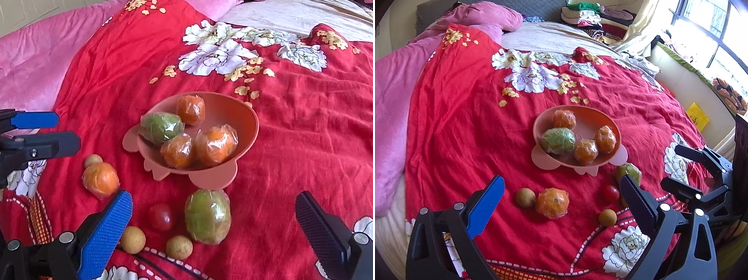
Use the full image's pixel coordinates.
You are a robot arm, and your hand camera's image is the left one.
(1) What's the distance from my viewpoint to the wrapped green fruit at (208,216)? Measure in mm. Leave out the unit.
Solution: 167
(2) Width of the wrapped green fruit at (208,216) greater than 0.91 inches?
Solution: yes
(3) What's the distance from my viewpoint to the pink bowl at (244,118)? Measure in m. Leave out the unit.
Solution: 0.258
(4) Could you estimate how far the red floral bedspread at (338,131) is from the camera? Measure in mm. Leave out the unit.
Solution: 237
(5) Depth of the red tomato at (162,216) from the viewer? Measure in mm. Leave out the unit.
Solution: 185
